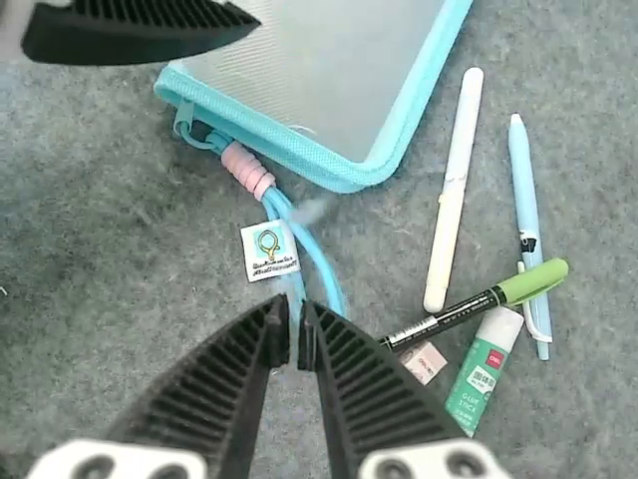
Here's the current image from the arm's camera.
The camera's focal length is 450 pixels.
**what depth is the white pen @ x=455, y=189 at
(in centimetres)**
The white pen @ x=455, y=189 sits 25.7 centimetres from the camera.

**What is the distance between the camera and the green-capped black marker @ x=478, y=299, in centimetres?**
Relative to the camera, the green-capped black marker @ x=478, y=299 sits at a depth of 25.3 centimetres.

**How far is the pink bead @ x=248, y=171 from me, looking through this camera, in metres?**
From where the picture was taken, the pink bead @ x=248, y=171 is about 0.238 metres away.

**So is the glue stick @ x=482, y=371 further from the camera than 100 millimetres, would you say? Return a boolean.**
true

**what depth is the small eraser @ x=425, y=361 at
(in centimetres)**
Along the camera's viewing axis, the small eraser @ x=425, y=361 is 24.3 centimetres out.

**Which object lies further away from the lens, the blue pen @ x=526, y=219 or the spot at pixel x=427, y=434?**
Between the spot at pixel x=427, y=434 and the blue pen @ x=526, y=219, the one that lies farther from the camera is the blue pen @ x=526, y=219.

